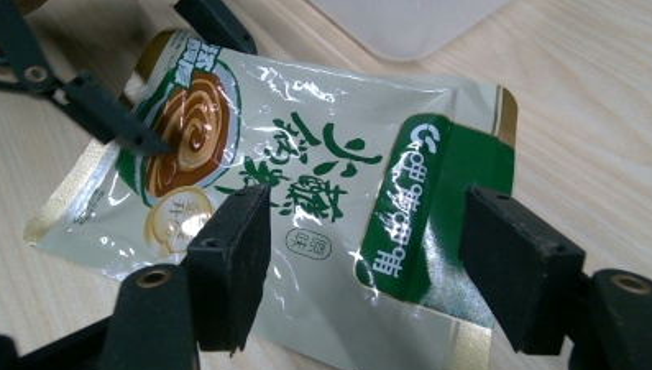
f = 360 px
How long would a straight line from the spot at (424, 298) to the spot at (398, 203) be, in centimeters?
3.5 centimeters
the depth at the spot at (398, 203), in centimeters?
13.2 centimeters
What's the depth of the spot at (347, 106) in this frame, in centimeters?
15.4 centimeters
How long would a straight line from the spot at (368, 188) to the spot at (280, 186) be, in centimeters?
3.6 centimeters
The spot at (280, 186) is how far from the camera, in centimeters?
14.5 centimeters
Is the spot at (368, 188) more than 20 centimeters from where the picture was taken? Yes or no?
no
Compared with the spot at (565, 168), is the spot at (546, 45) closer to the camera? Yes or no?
no
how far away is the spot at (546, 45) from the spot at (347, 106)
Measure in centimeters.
10.3 centimeters
